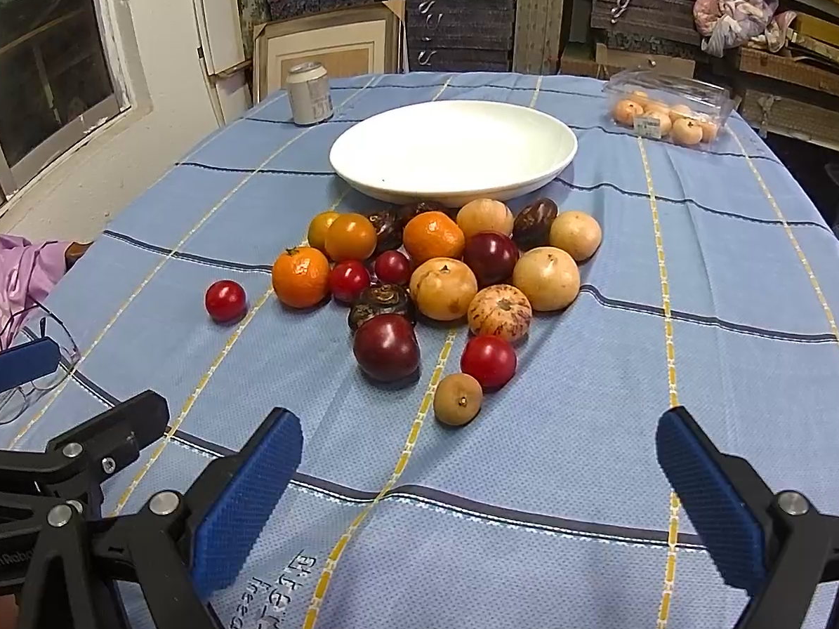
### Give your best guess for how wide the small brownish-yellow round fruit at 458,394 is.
Around 1.0 in.

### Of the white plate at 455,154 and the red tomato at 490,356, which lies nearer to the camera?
The red tomato.

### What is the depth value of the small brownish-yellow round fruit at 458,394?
Around 8.8 in.

